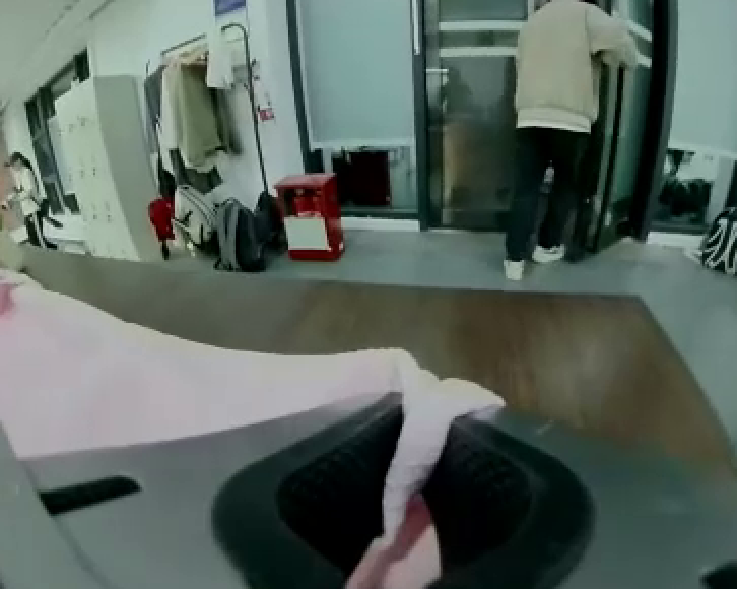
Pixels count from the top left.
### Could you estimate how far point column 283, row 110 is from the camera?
190 cm

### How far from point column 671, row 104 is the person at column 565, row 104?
110 cm

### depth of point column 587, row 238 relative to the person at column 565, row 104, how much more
65 cm

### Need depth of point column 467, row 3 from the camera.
129 cm

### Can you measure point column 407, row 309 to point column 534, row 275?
165 cm

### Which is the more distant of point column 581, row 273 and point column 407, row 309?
Point column 581, row 273

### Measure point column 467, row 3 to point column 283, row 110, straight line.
143 cm

